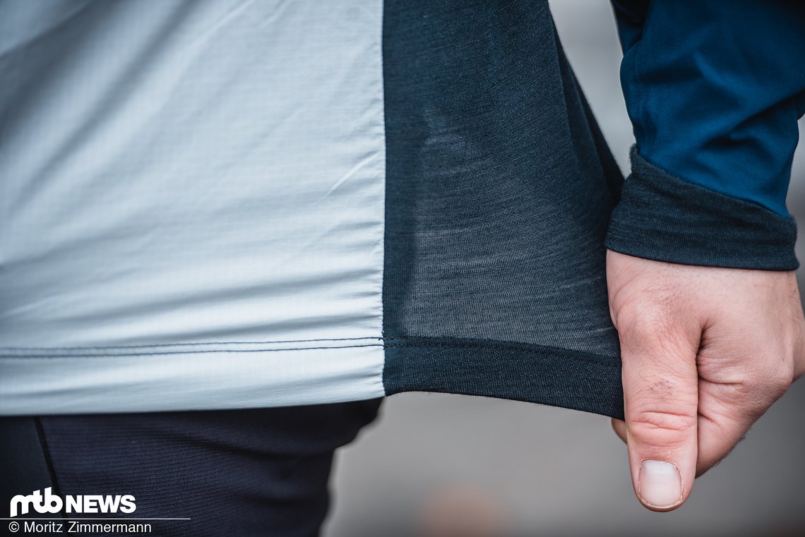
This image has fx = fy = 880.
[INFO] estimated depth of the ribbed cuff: 12 inches
